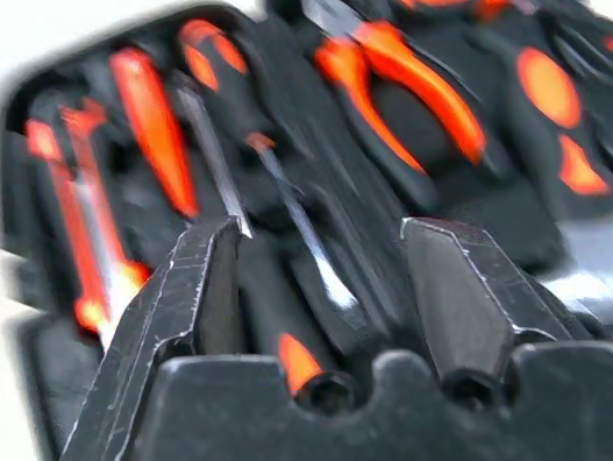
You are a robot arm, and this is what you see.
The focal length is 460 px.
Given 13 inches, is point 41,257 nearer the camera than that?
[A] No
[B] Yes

B

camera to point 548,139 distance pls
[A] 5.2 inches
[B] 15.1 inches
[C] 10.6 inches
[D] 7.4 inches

D

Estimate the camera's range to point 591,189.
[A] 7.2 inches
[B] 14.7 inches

A

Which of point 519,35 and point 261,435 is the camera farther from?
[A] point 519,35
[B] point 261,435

A

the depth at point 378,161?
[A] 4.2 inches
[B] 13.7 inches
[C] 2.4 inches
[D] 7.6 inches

D

